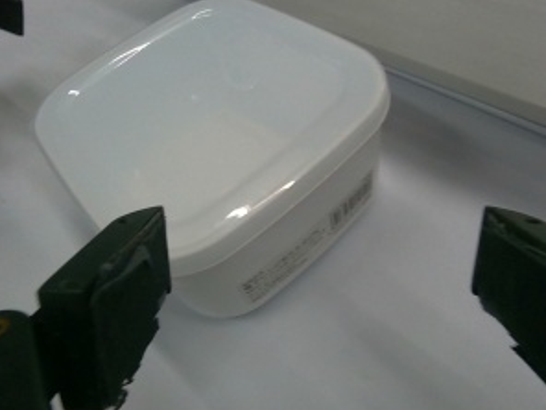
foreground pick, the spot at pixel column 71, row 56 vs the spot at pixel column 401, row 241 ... the spot at pixel column 401, row 241
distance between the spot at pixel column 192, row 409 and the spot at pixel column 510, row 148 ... 179 mm
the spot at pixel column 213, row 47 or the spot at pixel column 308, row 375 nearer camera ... the spot at pixel column 308, row 375
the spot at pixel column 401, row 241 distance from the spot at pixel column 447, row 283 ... 26 mm
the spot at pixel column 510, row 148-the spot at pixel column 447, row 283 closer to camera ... the spot at pixel column 447, row 283
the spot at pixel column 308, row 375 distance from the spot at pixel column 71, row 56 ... 307 mm
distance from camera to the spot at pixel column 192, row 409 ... 152 mm
